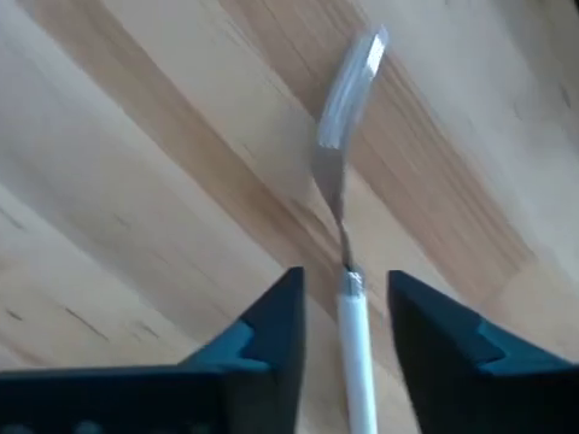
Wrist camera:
- Please estimate the fingertips' distance from the white-handled fork @ [341, 229]. (Unit: millimeters) Leave out the unit.
= 42
